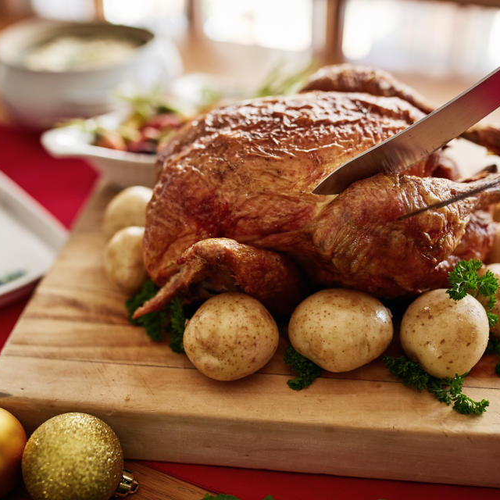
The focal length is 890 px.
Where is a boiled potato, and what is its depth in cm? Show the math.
Position in the image: (341, 329)
Edge pixels: (287, 329), (393, 329)
Size in the image = 393 - 287 = 106 px
Actual size: about 7.0 cm
Depth = focal length * actual size / size in the image = 890 * 7.0 / 106 = 58.8 cm
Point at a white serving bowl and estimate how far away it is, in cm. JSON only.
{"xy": [74, 83], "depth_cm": 91.6}
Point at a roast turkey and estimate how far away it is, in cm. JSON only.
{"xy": [303, 231], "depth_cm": 60.8}
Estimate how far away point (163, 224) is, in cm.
63.6
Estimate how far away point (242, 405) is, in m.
0.593
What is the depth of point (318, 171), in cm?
61.3
